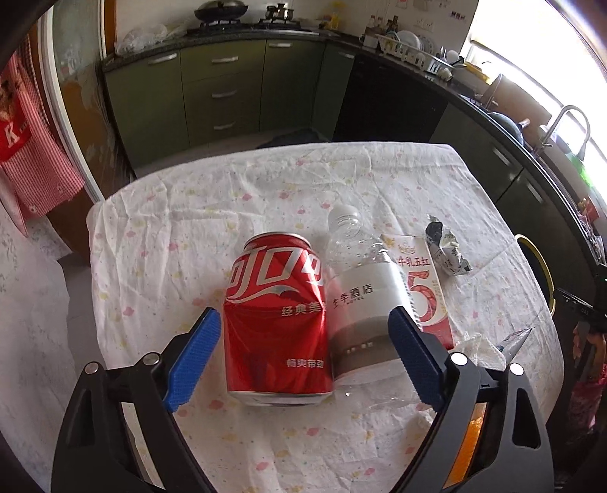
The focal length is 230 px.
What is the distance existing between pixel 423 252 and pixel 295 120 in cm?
157.2

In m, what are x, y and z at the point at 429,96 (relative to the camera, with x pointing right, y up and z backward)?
(0.553, 0.665, -0.730)

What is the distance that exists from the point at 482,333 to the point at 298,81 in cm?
155.3

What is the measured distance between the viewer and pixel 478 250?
0.270 m

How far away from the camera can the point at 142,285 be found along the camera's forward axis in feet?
0.571

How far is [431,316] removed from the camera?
0.165m

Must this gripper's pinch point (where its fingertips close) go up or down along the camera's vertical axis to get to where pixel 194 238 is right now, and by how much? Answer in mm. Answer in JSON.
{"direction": "up", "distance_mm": 46}

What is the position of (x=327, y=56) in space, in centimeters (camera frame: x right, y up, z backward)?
(16.0, 120.1, -107.0)

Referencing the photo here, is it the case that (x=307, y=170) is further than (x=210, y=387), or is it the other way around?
(x=307, y=170)

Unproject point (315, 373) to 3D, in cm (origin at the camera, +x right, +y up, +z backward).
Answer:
(0.7, -6.5, -11.1)

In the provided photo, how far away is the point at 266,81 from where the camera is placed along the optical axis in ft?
3.637

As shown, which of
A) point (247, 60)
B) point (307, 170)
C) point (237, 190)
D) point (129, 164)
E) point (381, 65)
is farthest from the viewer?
point (129, 164)

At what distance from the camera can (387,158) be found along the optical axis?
30.7cm

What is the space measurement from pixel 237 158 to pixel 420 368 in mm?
273

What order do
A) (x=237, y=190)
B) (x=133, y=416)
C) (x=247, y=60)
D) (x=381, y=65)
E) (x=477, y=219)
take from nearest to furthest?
(x=133, y=416)
(x=237, y=190)
(x=477, y=219)
(x=381, y=65)
(x=247, y=60)

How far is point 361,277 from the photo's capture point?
145 millimetres

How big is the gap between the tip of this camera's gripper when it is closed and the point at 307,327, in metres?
0.010

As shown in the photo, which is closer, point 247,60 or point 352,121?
point 247,60

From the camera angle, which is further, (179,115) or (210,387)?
(179,115)

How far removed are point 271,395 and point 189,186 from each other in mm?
207

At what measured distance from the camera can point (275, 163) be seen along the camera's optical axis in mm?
250

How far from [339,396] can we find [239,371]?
0.091 metres

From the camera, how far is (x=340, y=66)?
3.423ft

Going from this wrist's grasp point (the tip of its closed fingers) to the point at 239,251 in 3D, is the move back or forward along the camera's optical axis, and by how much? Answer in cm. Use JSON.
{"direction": "forward", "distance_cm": 8.0}

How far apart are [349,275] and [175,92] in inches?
51.91

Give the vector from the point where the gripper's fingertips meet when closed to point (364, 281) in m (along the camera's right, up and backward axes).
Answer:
(0.040, 0.015, -0.012)

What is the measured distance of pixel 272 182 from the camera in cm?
24.7
